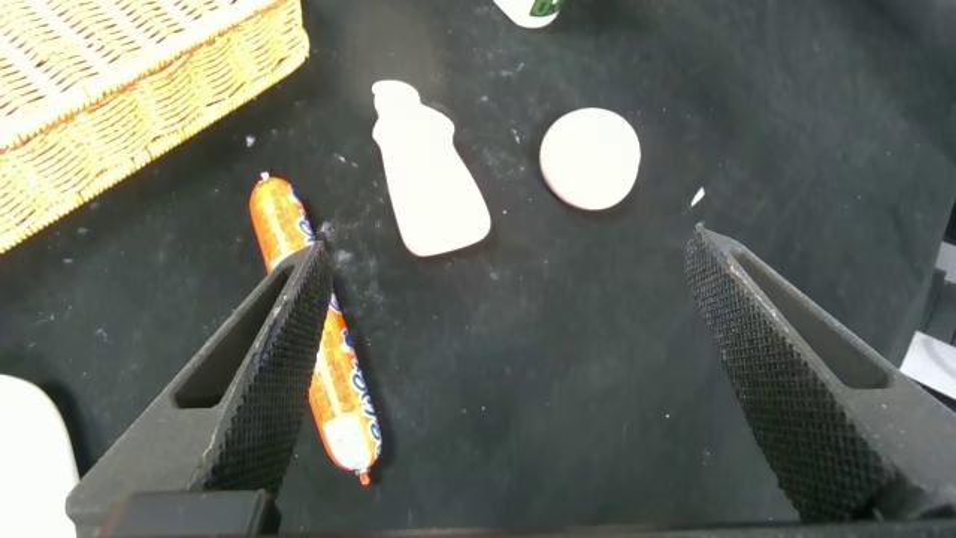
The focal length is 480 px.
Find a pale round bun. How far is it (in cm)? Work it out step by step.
Location: (592, 144)
Endpoints: (590, 108), (590, 209)
Span in pixels = 209 - 108 = 101 px
Actual span ≈ 6.9 cm
Depth = focal length · actual span / span in pixels = 480 · 6.9 / 101 = 32.8 cm
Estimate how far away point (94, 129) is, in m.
0.238
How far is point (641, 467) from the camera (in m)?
0.287
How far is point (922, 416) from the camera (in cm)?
7.0
